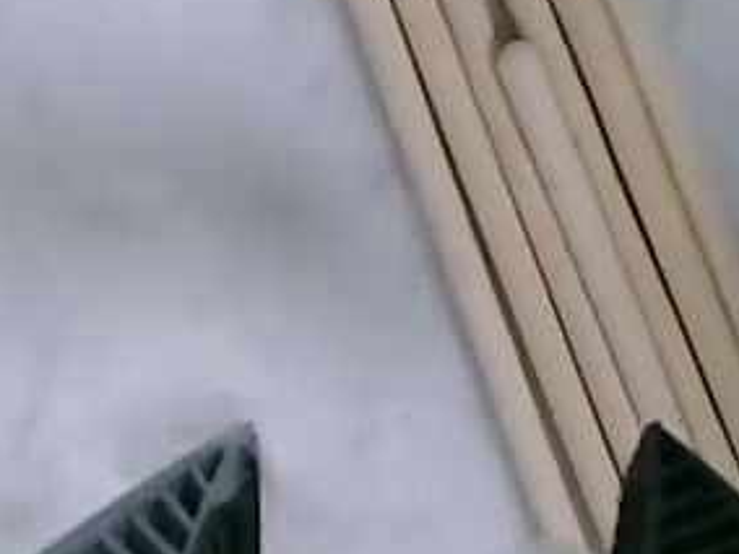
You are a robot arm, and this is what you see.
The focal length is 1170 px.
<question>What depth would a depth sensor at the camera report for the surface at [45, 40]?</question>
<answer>The distance between the lens and the surface at [45, 40] is 164 mm.</answer>
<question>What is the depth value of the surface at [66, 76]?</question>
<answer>The surface at [66, 76] lies at roughly 165 mm from the camera.</answer>
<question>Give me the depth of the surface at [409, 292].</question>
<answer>The range from the camera to the surface at [409, 292] is 171 mm.</answer>
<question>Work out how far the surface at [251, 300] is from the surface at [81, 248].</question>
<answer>A straight line from the surface at [251, 300] to the surface at [81, 248] would be 26 mm long.</answer>
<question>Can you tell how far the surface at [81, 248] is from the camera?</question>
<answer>From where the picture was taken, the surface at [81, 248] is about 170 mm away.</answer>
